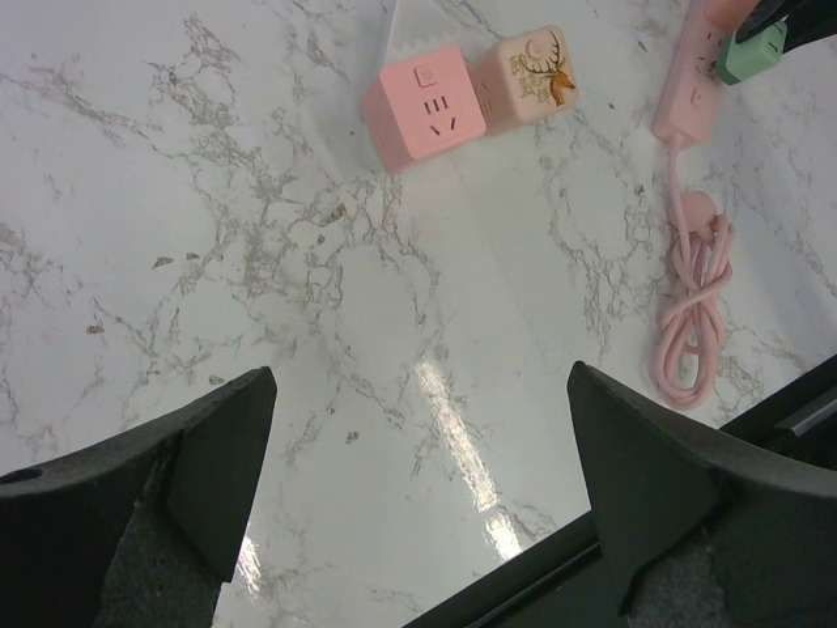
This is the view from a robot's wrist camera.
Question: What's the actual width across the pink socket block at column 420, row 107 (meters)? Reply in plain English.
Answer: Best guess: 0.076 m.

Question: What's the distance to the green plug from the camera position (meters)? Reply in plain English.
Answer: Depth: 0.433 m.

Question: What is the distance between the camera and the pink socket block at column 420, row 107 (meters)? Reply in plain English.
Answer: Maybe 0.323 m.

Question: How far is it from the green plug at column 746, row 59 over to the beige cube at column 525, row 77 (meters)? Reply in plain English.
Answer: It comes to 0.230 m.

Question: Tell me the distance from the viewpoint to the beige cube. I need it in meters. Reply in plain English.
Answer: It's about 0.347 m away.

